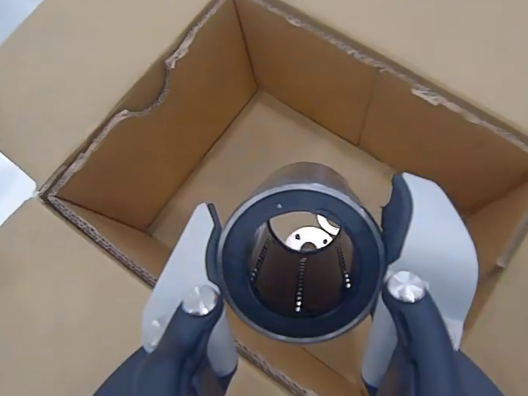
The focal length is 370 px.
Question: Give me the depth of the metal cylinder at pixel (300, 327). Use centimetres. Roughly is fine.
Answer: 11

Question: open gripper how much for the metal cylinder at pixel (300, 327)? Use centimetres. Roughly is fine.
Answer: 5

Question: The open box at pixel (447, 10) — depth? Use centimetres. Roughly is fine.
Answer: 28

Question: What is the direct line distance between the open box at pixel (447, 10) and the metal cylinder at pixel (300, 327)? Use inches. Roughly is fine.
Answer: 11

